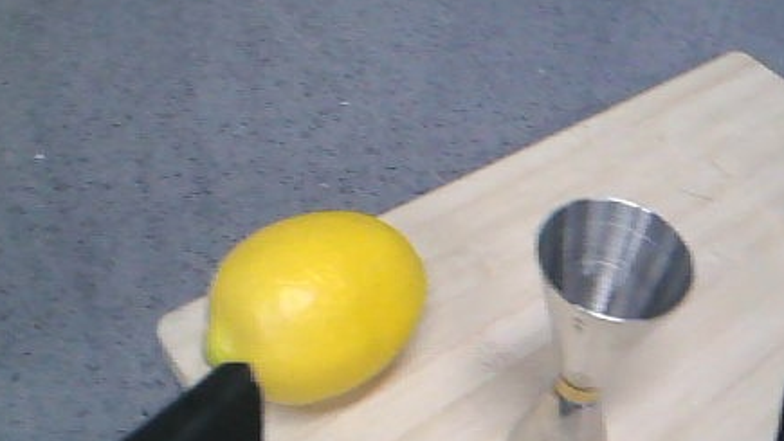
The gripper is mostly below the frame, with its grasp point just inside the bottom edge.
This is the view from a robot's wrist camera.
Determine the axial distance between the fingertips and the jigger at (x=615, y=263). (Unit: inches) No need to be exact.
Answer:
6 inches.
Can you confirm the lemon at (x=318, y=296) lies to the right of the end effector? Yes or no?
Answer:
No.
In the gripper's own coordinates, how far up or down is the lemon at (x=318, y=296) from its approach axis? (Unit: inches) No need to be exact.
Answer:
Move 3 inches down.
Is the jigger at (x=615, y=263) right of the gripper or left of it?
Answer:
Right.
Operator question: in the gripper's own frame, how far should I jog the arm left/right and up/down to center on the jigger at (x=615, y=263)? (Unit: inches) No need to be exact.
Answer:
Right 1 inch / down 2 inches.
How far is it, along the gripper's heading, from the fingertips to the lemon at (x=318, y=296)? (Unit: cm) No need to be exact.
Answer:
17 centimeters.
